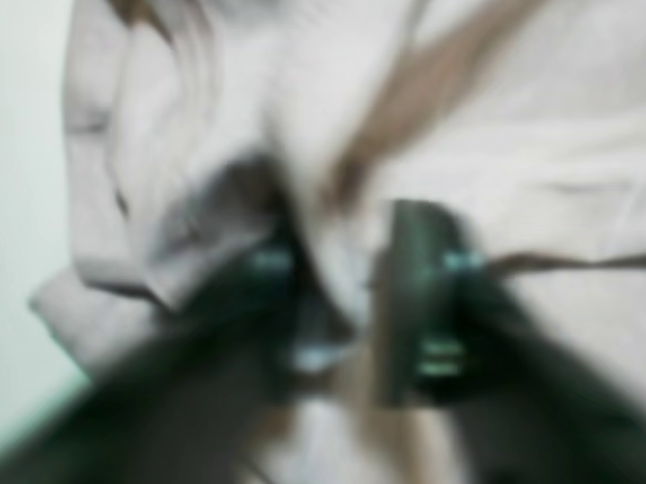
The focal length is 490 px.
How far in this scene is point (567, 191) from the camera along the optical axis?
137 millimetres

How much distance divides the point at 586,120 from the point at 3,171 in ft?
0.599

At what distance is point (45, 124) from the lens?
16.6 centimetres

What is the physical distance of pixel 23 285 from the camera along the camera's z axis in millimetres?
158

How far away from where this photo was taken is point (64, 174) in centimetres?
16.2

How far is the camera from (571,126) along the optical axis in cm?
14.0

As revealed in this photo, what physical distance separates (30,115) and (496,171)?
149 mm

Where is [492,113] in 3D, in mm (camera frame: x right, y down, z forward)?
(49, -37, 139)

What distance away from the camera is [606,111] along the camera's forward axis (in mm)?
140

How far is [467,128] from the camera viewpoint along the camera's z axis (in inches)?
5.46

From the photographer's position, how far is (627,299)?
134mm

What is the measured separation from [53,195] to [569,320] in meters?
0.163

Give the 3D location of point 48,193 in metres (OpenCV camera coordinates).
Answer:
(-0.087, -0.015, 0.162)

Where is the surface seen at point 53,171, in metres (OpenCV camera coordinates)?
(-0.086, -0.022, 0.163)

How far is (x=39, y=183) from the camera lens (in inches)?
6.41
